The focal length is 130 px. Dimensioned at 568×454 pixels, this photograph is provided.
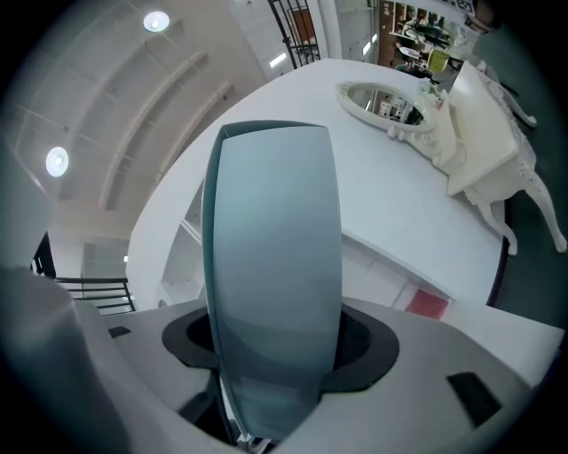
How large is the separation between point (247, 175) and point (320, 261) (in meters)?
0.07

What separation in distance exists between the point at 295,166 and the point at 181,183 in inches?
57.06

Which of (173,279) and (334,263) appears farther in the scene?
(173,279)

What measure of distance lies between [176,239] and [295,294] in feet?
2.64

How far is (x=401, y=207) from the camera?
1.651 ft

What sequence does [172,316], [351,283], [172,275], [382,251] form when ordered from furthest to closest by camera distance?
[172,275] → [351,283] → [382,251] → [172,316]

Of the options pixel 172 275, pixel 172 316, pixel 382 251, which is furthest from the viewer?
pixel 172 275

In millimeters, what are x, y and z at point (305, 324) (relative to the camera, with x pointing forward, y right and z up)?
(69, 14, -58)

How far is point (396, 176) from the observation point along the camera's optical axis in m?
0.53

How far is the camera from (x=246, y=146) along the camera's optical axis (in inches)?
3.20

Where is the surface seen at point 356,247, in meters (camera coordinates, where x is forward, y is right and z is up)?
(0.479, 0.286, -0.080)

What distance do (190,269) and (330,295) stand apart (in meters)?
0.99

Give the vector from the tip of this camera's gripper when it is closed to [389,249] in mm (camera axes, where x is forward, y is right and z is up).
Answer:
(385, 472, -45)

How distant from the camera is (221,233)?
0.251 ft

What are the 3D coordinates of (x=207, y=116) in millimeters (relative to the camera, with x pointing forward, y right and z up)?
(3454, -2565, 3784)

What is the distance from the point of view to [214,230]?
7.7 cm

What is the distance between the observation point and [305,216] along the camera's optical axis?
0.245ft

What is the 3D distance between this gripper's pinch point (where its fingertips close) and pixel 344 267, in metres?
0.55

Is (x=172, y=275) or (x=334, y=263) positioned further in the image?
(x=172, y=275)

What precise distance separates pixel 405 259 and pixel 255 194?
690mm

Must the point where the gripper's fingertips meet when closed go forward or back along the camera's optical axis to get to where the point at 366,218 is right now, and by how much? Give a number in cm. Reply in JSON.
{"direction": "forward", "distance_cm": 44.2}

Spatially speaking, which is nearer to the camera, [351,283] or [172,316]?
[172,316]

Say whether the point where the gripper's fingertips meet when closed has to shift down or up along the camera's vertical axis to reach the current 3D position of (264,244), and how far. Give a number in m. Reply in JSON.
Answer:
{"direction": "up", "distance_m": 0.043}

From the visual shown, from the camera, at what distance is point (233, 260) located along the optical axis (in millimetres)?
75

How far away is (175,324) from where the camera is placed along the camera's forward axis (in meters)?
0.05

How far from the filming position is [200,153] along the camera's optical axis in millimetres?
1078

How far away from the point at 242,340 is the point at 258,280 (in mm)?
44
